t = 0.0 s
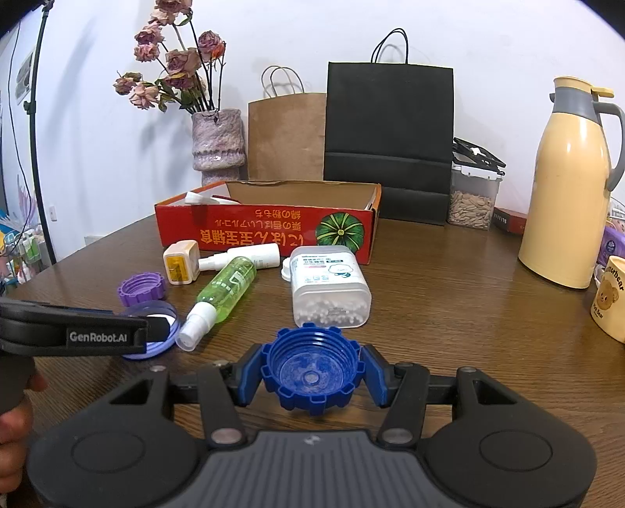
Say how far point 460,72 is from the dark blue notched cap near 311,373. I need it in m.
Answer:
0.687 metres
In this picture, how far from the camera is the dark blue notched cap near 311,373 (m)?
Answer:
0.134 metres
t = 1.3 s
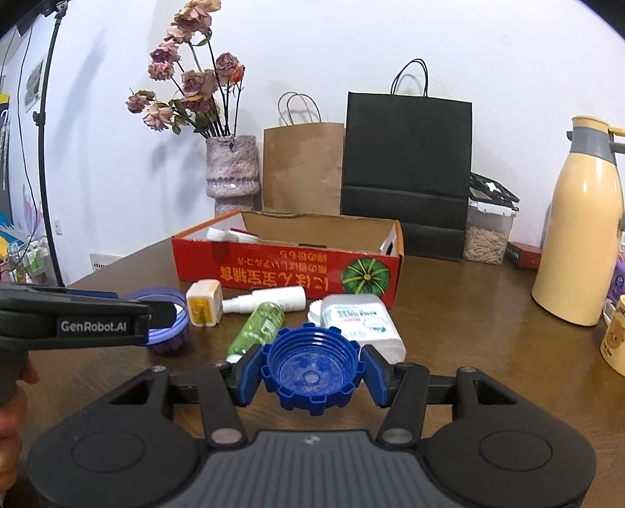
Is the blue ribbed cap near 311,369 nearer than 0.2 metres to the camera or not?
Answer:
yep
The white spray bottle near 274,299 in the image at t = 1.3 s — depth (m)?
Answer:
0.325 metres
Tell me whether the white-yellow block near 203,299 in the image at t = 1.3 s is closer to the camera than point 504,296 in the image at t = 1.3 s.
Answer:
yep
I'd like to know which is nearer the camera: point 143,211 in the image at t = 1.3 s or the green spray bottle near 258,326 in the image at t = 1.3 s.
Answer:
the green spray bottle near 258,326 in the image at t = 1.3 s
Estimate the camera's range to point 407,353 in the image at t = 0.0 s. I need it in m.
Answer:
0.213 metres
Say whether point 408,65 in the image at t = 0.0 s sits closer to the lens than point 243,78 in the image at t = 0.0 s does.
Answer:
yep
